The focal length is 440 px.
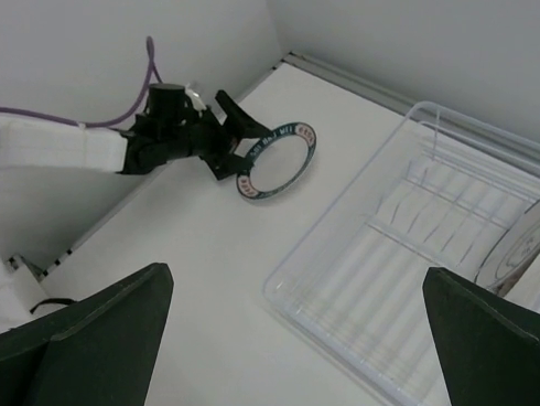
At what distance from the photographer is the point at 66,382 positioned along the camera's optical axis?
0.282 feet

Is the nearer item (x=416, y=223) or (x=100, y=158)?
(x=100, y=158)

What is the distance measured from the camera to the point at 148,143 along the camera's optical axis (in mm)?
647

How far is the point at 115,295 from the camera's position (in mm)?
114

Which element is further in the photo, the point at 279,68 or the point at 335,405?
the point at 279,68

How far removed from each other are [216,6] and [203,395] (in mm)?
786

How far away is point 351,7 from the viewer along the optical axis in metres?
0.828

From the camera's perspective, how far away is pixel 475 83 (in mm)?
728

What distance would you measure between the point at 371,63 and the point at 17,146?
2.208 ft

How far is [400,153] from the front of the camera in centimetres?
77.8

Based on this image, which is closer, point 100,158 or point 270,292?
point 100,158

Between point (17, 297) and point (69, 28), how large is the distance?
0.489 meters

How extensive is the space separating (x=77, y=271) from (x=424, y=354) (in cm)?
64.0

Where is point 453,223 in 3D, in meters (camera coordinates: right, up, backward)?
(0.294, -0.033, -0.673)

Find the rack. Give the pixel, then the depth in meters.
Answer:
[322, 326], 0.642 meters

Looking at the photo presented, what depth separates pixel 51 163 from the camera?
1.723ft

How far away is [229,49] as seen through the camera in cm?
104.6

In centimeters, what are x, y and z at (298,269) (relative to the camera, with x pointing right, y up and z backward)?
(4.7, -10.9, -70.8)
